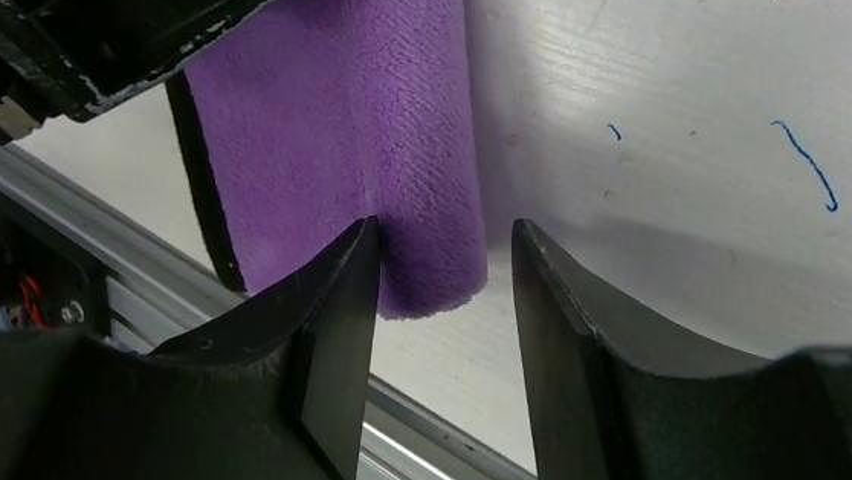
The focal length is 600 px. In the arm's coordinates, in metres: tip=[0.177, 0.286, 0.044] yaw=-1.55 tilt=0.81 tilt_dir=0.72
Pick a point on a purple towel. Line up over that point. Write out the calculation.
Purple towel: pixel (335, 112)
Going straight down, the gripper lands at: (453, 228)
Offset right in the image: about -0.053 m
Offset up in the image: about 0.021 m
Image right, in the arm's axes = (cos(yaw), sin(yaw)) = (cos(-1.55), sin(-1.55)) = (0.021, -1.000)
Image up, in the arm's axes = (-sin(yaw), cos(yaw)) = (1.000, 0.021)
Move = offset right * image right + offset up * image up = -0.053 * (0.021, -1.000) + 0.021 * (1.000, 0.021) = (0.020, 0.053) m
Target = tip + move = (0.177, 0.286) + (0.020, 0.053) = (0.197, 0.339) m
Distance to move = sqrt(0.020^2 + 0.053^2) = 0.057 m
Lined up already (within 0.02 m)? 0.057 >= 0.02, so no
